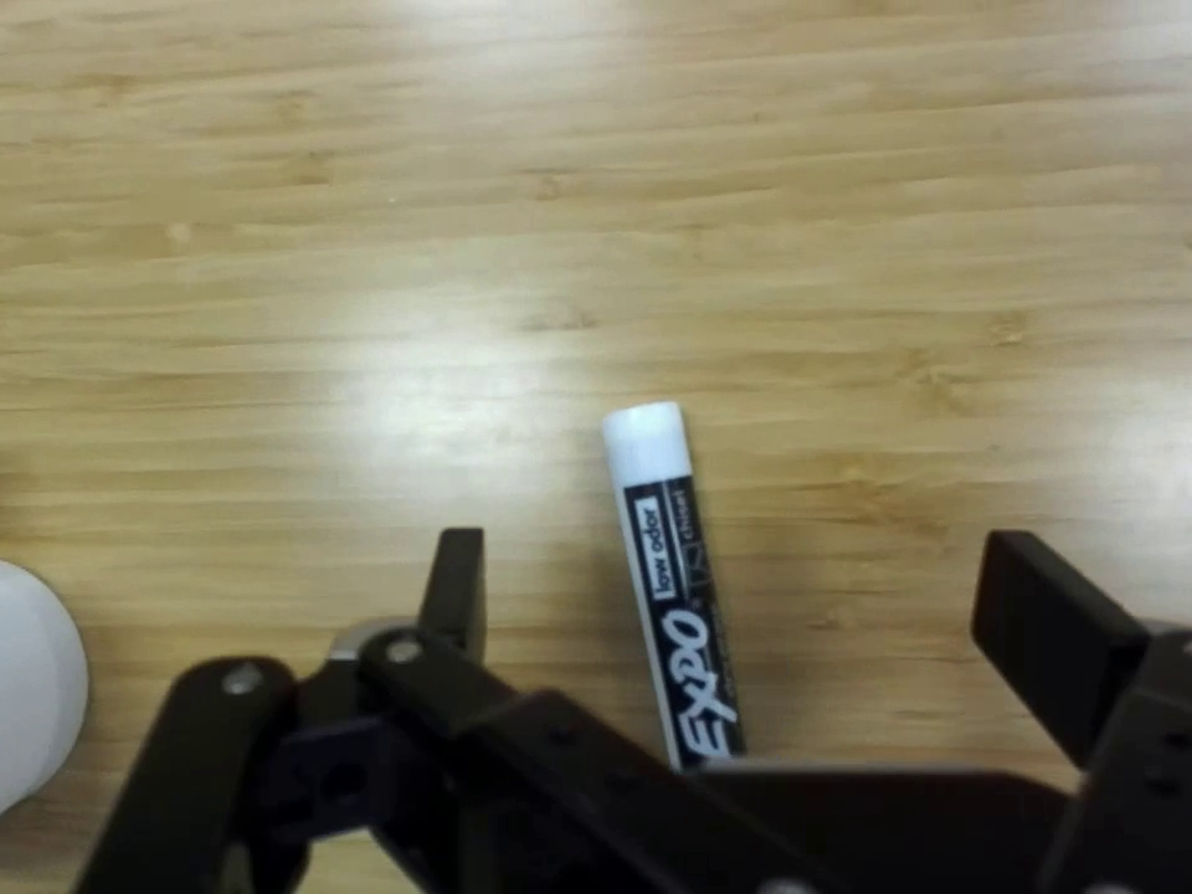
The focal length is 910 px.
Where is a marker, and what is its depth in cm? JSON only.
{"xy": [677, 584], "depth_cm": 19.2}
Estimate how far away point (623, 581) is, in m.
0.213
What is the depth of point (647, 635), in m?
0.196
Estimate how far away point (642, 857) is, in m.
0.074
